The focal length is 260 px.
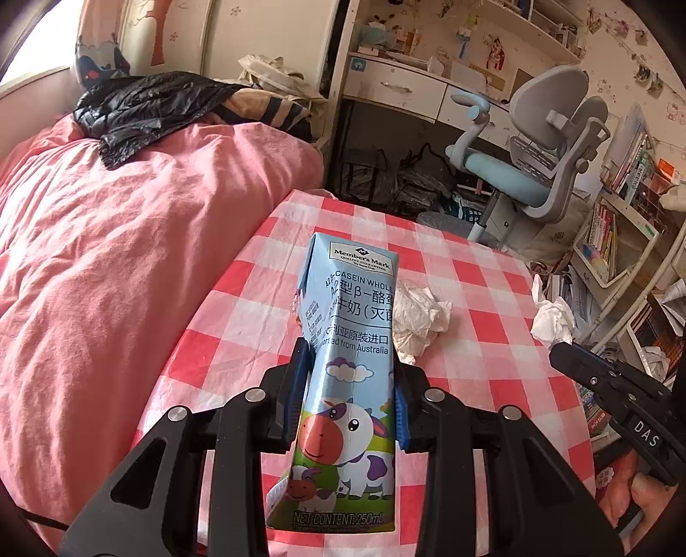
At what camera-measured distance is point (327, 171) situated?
1.235 metres

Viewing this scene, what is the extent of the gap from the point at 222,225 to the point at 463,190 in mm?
1490

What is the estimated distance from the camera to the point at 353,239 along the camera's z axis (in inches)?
15.31

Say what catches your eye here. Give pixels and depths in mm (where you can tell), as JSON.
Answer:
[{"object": "pink duvet", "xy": [107, 240]}, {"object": "blue milk carton", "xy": [347, 369], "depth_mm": 92}, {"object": "red-and-white checked table", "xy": [485, 326], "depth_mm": 310}, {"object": "crumpled white tissue", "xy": [418, 317], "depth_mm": 248}, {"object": "black jacket", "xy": [146, 107], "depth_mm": 436}]

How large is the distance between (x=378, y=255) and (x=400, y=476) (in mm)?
174

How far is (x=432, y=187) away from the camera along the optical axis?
1.397 m

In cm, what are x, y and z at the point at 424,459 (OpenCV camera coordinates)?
(6.9, 15.2, 17.5)

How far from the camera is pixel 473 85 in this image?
1086 mm

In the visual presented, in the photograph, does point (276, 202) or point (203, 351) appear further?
point (276, 202)

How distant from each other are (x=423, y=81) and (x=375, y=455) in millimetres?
1190

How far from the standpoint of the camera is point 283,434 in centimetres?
6.6

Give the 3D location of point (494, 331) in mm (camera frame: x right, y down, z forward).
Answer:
(203, 71, 305)

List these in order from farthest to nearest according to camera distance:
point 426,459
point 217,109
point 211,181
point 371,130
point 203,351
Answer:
point 371,130, point 217,109, point 211,181, point 203,351, point 426,459

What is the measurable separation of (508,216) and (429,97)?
0.628 metres

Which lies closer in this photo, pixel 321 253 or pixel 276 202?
pixel 321 253

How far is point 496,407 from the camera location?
0.222 m

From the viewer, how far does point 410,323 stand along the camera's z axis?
0.245 metres

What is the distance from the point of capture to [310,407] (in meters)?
0.083
